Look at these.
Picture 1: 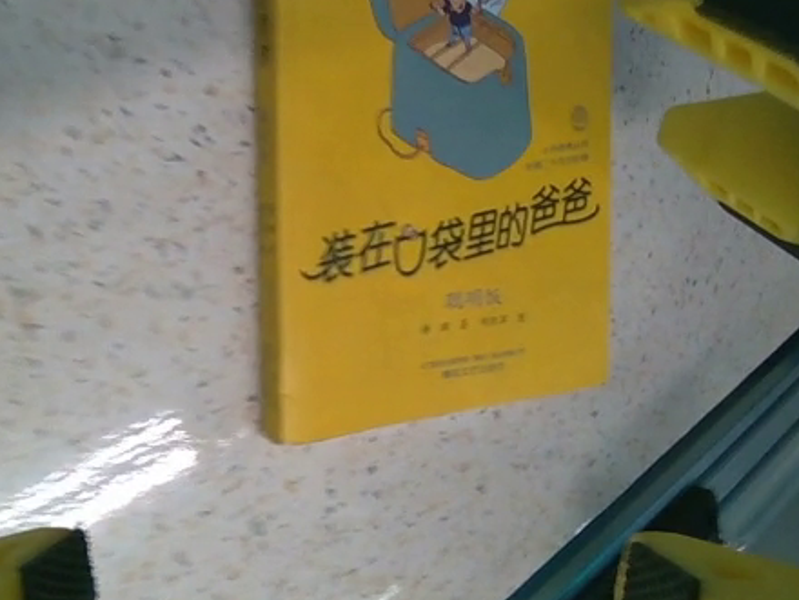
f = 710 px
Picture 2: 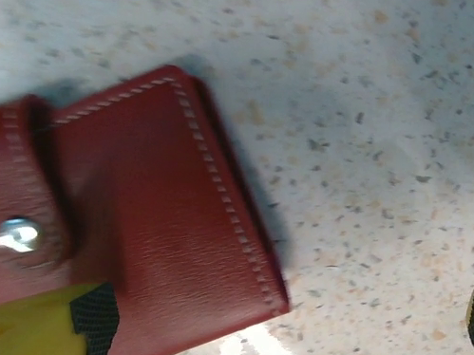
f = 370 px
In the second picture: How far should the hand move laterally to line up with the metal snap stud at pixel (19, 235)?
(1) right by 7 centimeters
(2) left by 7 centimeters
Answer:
(2) left by 7 centimeters
